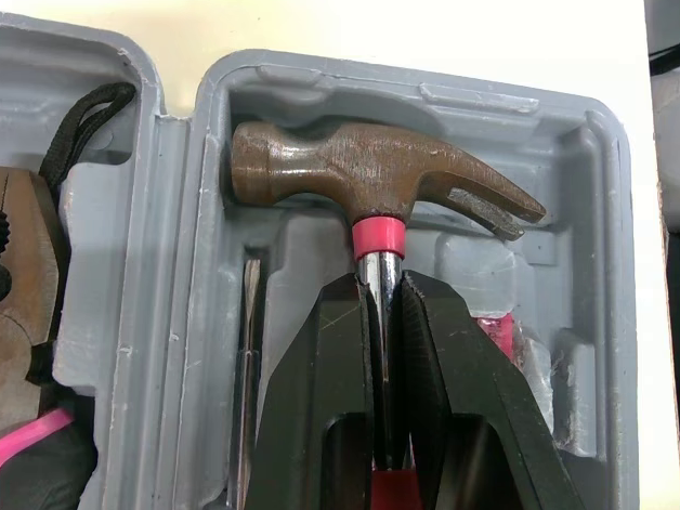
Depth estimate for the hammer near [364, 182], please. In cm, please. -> The hammer near [364, 182] sits about 10.1 cm away.
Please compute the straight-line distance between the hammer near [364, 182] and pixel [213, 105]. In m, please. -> ~0.041 m
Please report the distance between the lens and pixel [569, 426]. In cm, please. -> I'd estimate 11.5 cm.
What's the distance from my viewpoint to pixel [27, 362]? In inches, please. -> Roughly 3.7 in from the viewpoint.
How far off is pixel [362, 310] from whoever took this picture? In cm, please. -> I'd say 7.9 cm.
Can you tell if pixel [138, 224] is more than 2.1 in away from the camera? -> yes
